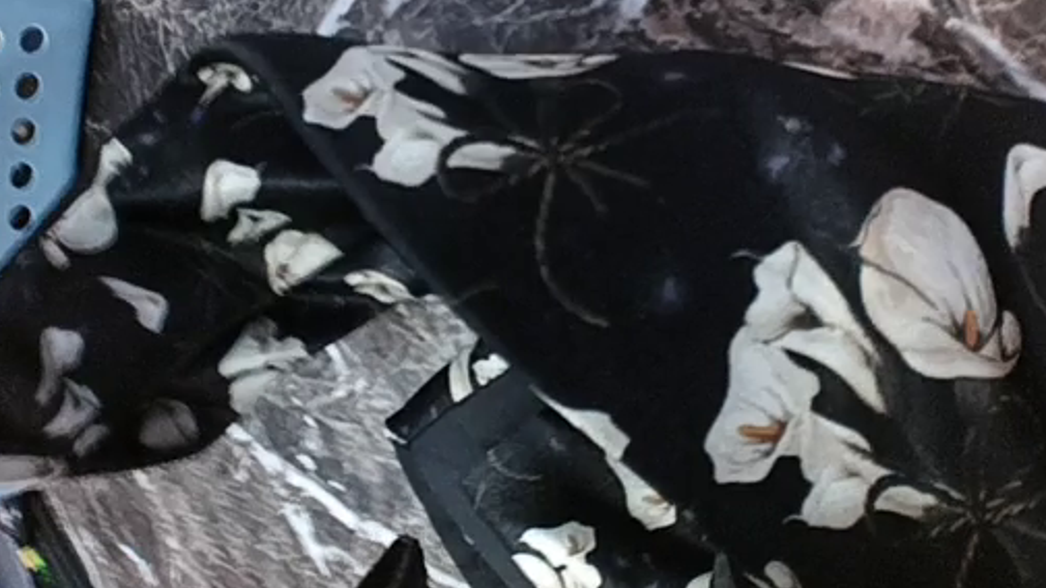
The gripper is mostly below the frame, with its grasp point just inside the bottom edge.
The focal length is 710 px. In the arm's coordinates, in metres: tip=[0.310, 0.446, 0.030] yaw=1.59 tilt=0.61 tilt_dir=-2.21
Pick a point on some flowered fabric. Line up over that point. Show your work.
Flowered fabric: pixel (887, 344)
Where the gripper would land: (599, 547)
Offset right in the picture ≈ 0.039 m
Offset up in the picture ≈ 0.039 m
Picture right, in the arm's axes = (cos(yaw), sin(yaw)) = (cos(1.59), sin(1.59)) = (-0.019, 1.000)
Picture up, in the arm's axes = (-sin(yaw), cos(yaw)) = (-1.000, -0.019)
Move = offset right × picture right + offset up × picture up = 0.039 × (-0.019, 1.000) + 0.039 × (-1.000, -0.019) = (-0.040, 0.038) m
Goal = tip + move = (0.310, 0.446) + (-0.040, 0.038) = (0.270, 0.484) m
Length of the move = √((-0.040)² + 0.038²) = 0.055 m
Lined up before moving (within 0.02 m)? 0.055 ≥ 0.02, so no
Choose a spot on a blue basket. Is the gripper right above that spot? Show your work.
Blue basket: pixel (7, 25)
Where the gripper would land: (599, 547)
Offset right in the picture ≈ -0.183 m
Offset up in the picture ≈ 0.104 m
Picture right, in the arm's axes = (cos(yaw), sin(yaw)) = (cos(1.59), sin(1.59)) = (-0.019, 1.000)
Picture up, in the arm's axes = (-sin(yaw), cos(yaw)) = (-1.000, -0.019)
Move = offset right × picture right + offset up × picture up = -0.183 × (-0.019, 1.000) + 0.104 × (-1.000, -0.019) = (-0.101, -0.185) m
Goal = tip + move = (0.310, 0.446) + (-0.101, -0.185) = (0.209, 0.261) m
Length of the move = √((-0.101)² + (-0.185)²) = 0.211 m
Lined up (within 0.02 m)? 0.211 ≥ 0.02, so no
